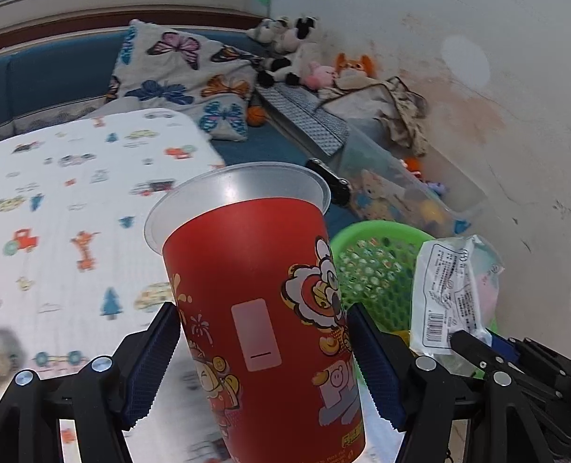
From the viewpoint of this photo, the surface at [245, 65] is 1070 mm away.
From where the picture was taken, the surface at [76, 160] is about 313 mm away.
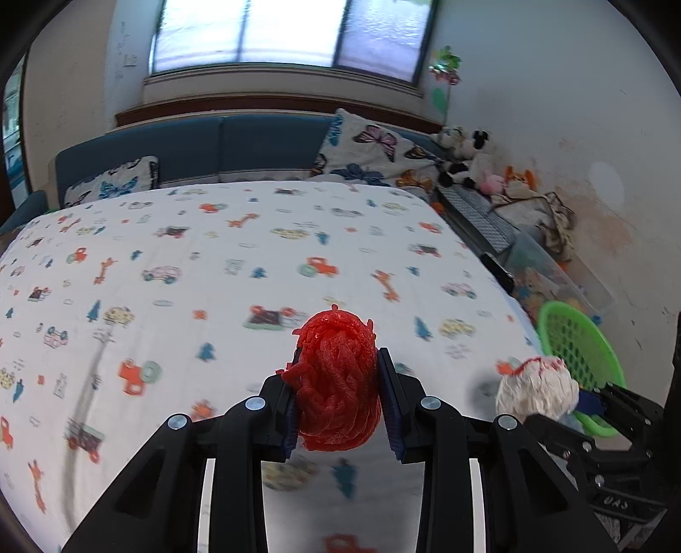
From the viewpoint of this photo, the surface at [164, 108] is 932 mm away.
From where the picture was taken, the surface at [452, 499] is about 40 mm away.
